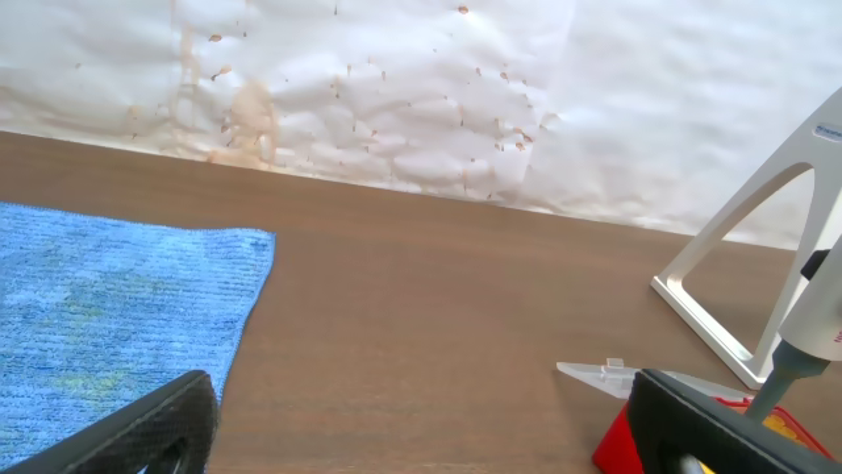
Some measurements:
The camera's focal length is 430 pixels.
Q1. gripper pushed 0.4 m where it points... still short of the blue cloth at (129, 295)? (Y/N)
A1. N

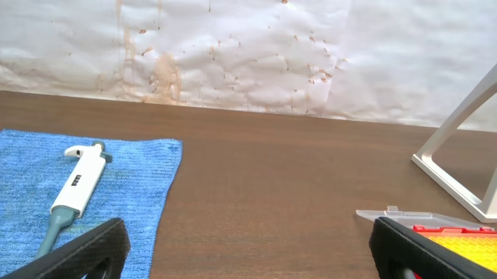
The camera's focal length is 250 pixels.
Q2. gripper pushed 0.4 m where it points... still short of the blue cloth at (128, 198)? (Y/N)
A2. N

